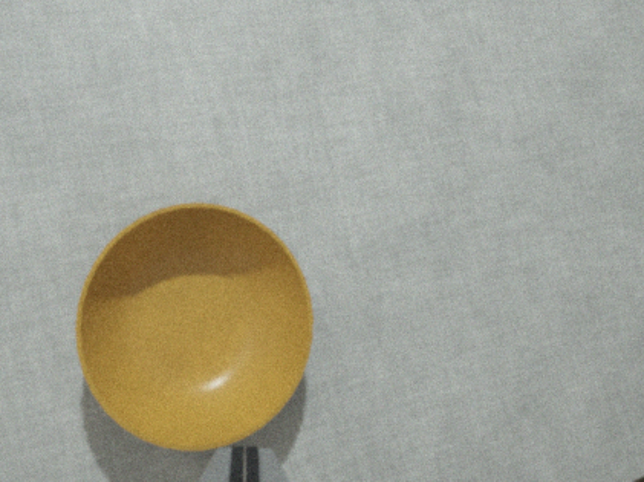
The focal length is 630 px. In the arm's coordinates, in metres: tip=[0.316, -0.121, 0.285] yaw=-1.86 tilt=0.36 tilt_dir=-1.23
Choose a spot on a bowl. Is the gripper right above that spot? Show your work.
Bowl: pixel (195, 326)
Going straight down, the gripper lands at: (115, 355)
Offset right in the image ≈ 0.055 m
Offset up in the image ≈ 0.018 m
Image right, in the arm's axes = (cos(yaw), sin(yaw)) = (cos(-1.86), sin(-1.86)) = (-0.285, -0.958)
Image up, in the arm's axes = (-sin(yaw), cos(yaw)) = (0.958, -0.285)
Move = offset right × image right + offset up × image up = 0.055 × (-0.285, -0.958) + 0.018 × (0.958, -0.285) = (0.002, -0.058) m
Goal = tip + move = (0.316, -0.121) + (0.002, -0.058) = (0.318, -0.179) m
Distance to move = √(0.002² + (-0.058)²) = 0.058 m
Lined up (within 0.02 m)? 0.058 ≥ 0.02, so no
